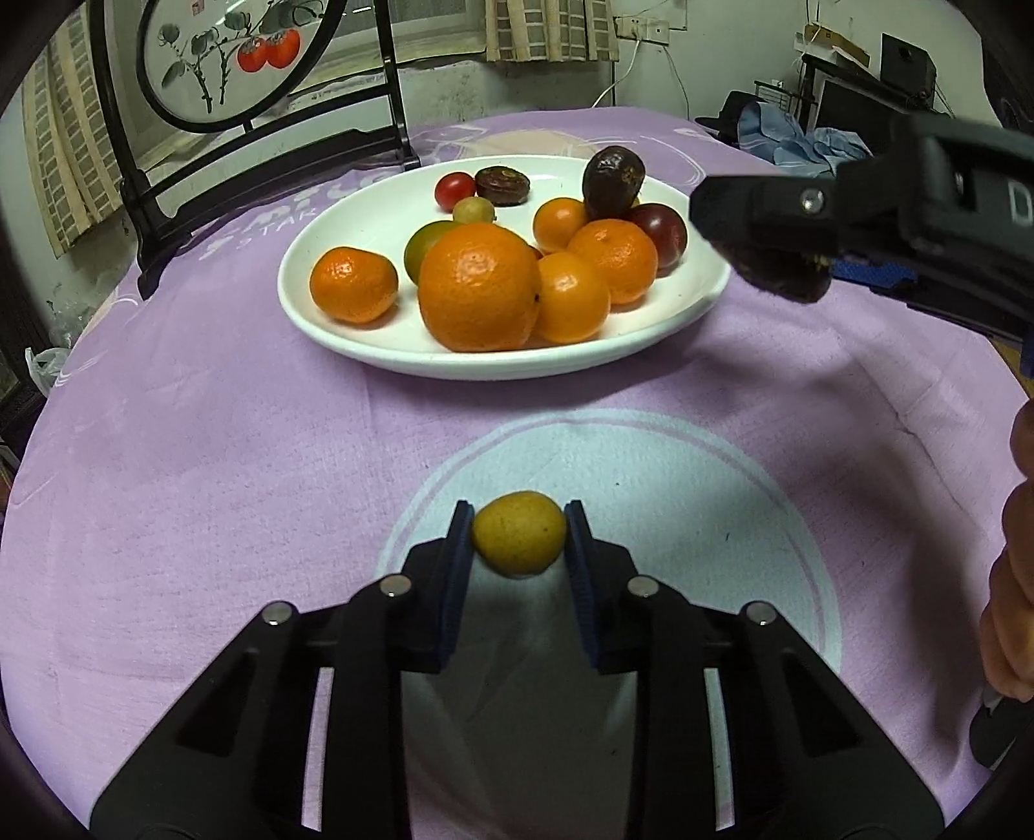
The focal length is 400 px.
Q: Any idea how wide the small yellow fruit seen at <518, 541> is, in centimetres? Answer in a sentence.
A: In reality, the small yellow fruit seen at <518, 541> is 2.7 centimetres wide.
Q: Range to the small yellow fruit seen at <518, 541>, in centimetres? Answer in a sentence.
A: Relative to the camera, the small yellow fruit seen at <518, 541> sits at a depth of 10.3 centimetres.
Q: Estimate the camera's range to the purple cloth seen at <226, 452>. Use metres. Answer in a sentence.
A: From the viewpoint of this photo, the purple cloth seen at <226, 452> is 0.146 metres away.
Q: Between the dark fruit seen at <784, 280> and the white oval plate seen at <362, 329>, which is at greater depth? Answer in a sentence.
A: Depth comparison of the dark fruit seen at <784, 280> and the white oval plate seen at <362, 329>: the farther is the white oval plate.
